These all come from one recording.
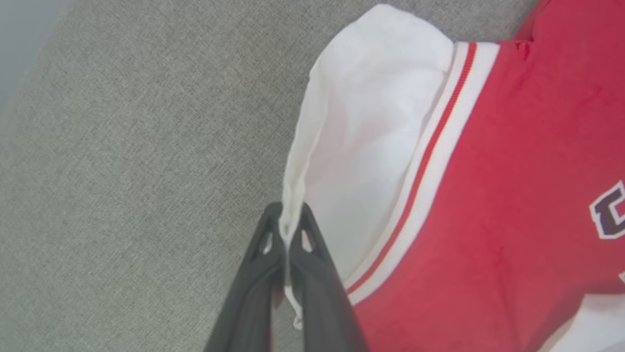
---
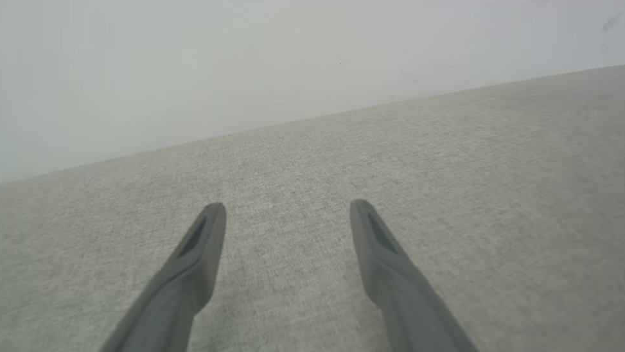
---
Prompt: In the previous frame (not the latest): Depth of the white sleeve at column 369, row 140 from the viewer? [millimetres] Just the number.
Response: 161

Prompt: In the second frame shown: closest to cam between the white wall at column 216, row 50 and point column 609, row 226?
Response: point column 609, row 226

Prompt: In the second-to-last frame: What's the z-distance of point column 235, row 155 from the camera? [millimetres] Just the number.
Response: 180

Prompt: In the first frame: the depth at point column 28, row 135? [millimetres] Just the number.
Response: 207

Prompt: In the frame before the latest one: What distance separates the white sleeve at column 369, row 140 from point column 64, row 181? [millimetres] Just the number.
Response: 197

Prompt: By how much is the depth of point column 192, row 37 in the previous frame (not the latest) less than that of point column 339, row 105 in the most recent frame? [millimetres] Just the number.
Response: 308

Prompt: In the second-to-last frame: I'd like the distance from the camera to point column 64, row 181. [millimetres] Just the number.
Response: 200

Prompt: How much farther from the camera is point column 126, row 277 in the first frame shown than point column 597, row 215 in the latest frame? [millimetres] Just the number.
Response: 53

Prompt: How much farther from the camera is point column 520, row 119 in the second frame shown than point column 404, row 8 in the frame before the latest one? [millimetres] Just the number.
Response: 77

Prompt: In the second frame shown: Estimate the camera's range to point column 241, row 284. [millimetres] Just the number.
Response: 120

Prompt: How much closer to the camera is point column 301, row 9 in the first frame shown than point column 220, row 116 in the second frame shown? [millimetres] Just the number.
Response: 269

